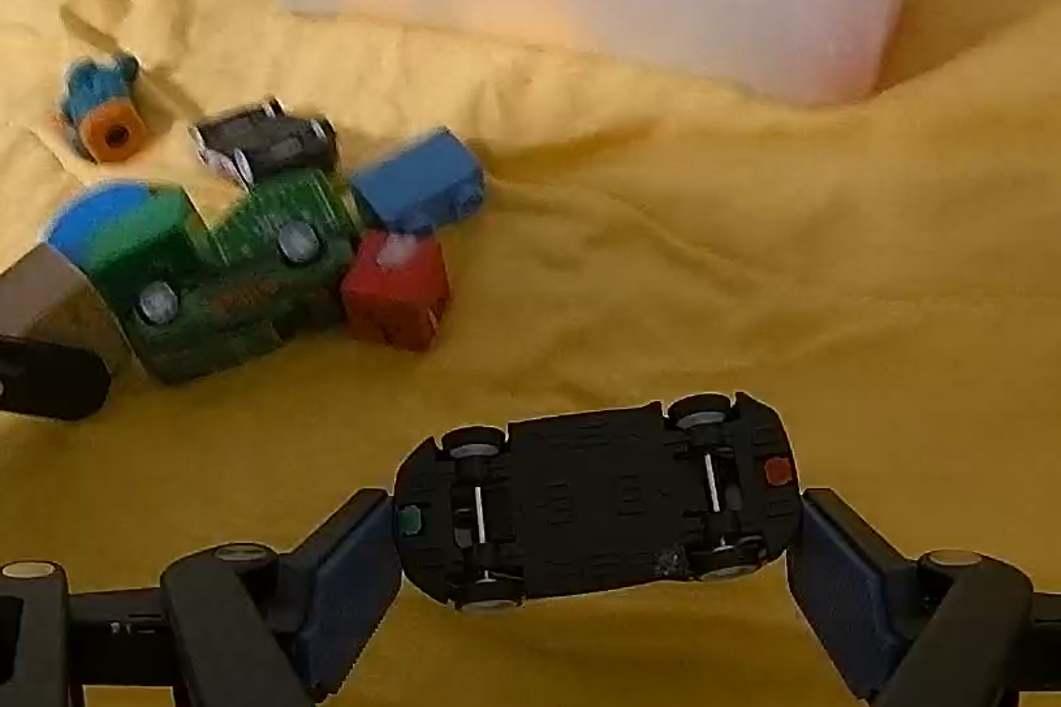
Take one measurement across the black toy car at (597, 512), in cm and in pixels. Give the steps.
Real size ≈ 2.7 cm
Edges: (584, 412), (608, 592)
Size in pixels = sqrt((608 - 584)^2 + (592 - 412)^2) = 182 px
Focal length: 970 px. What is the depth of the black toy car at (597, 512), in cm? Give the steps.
Distance = focal length * real size / size in pixels = 970 * 2.7 / 182 = 14.4 cm
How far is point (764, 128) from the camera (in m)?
0.276
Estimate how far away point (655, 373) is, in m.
0.222
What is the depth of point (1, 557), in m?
0.200
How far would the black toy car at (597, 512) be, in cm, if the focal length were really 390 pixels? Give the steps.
Distance = focal length * real size / size in pixels = 390 * 2.7 / 182 = 5.8 cm
